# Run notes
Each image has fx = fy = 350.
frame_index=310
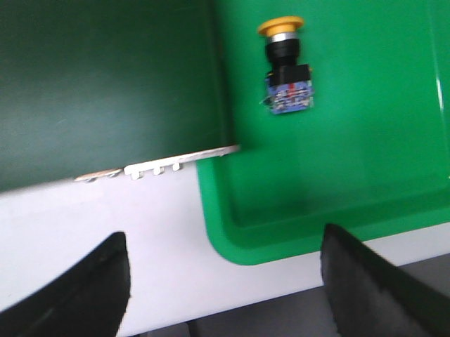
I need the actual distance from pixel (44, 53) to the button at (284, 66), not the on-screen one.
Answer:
18 centimetres
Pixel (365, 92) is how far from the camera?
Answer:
32 centimetres
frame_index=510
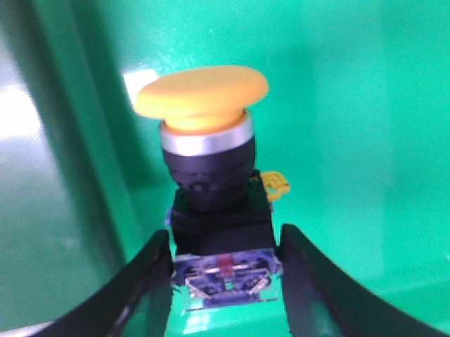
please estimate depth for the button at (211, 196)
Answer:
10 centimetres
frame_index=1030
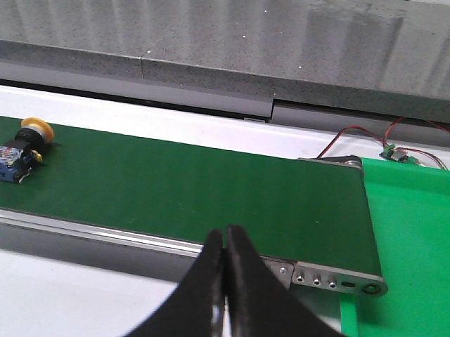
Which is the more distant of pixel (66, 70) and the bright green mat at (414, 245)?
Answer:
pixel (66, 70)
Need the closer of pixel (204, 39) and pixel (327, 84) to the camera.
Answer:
pixel (327, 84)
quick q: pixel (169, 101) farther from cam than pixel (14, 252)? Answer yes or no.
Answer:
yes
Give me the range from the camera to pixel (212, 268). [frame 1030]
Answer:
9 centimetres
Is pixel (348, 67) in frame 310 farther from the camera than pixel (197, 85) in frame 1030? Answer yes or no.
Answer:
no
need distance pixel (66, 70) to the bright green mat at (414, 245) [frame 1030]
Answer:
60 centimetres
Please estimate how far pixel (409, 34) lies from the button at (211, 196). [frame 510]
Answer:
16 centimetres
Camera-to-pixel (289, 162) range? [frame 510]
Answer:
21 centimetres
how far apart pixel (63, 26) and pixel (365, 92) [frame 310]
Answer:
26 centimetres
